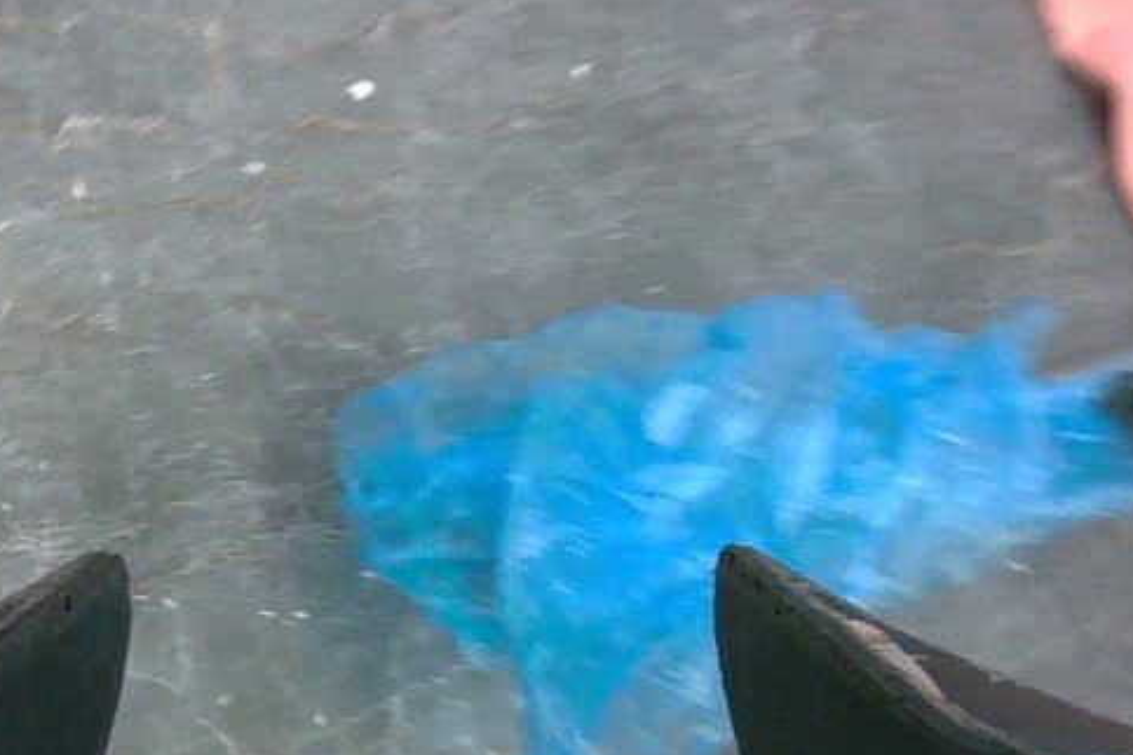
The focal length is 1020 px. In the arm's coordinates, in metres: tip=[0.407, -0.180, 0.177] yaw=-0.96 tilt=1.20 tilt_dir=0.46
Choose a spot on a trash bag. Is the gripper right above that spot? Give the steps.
Trash bag: at (599, 446)
Where the gripper would land: (222, 665)
Error right in the picture ≈ 0.066 m
Error up in the picture ≈ 0.043 m
Picture right, in the arm's axes = (cos(yaw), sin(yaw)) = (cos(-0.96), sin(-0.96)) = (0.574, -0.819)
Picture up, in the arm's axes = (-sin(yaw), cos(yaw)) = (0.819, 0.574)
Move = error right · picture right + error up · picture up = 0.066 · (0.574, -0.819) + 0.043 · (0.819, 0.574) = (0.073, -0.029) m
Target = tip + move = (0.407, -0.180) + (0.073, -0.029) = (0.480, -0.209) m
Length of the move = √(0.073² + (-0.029)²) = 0.079 m
Lined up (within 0.02 m)? 0.079 ≥ 0.02, so no
